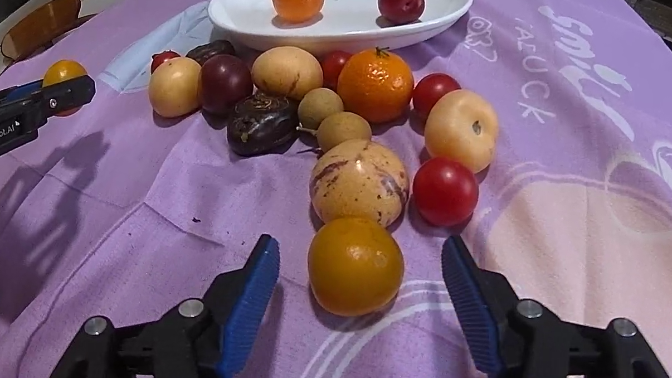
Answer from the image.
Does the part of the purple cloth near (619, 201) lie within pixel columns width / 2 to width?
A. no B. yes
B.
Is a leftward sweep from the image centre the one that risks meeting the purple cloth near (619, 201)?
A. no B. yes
A.
